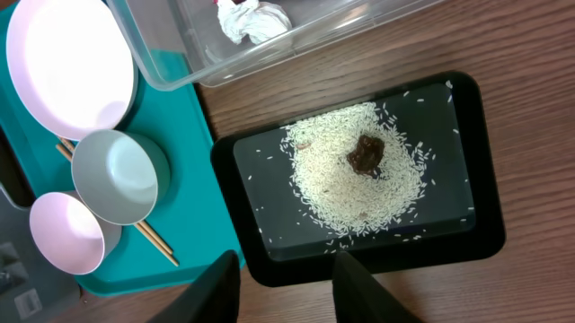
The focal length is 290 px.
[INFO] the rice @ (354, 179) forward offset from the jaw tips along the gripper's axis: 21.9cm
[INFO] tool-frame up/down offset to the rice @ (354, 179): 8.5cm down
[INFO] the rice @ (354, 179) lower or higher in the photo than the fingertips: higher
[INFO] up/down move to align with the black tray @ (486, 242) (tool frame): 12.7cm down
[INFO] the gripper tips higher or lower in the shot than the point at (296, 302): higher
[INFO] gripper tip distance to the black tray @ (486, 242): 29.0cm
